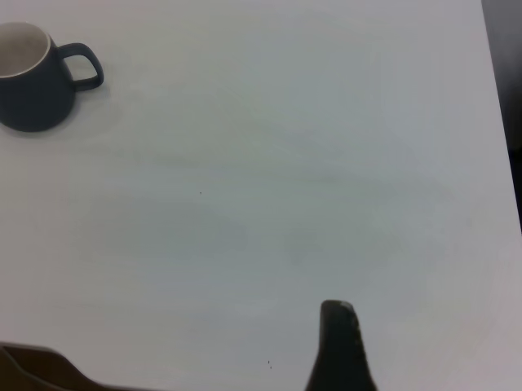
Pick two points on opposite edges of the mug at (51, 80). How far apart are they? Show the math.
Real size ≈ 9.7 cm
Edge pixels: (51, 39), (51, 126)
Size in the image = 126 - 39 = 87 px
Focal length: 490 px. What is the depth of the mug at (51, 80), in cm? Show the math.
Distance from the camera = focal length × real size / size in the image = 490 × 9.7 / 87 = 54.6 cm
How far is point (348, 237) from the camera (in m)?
0.510
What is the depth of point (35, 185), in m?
0.523
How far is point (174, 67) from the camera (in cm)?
60.7
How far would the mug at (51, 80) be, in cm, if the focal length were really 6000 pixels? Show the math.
Distance from the camera = focal length × real size / size in the image = 6000 × 9.7 / 87 = 669.0 cm
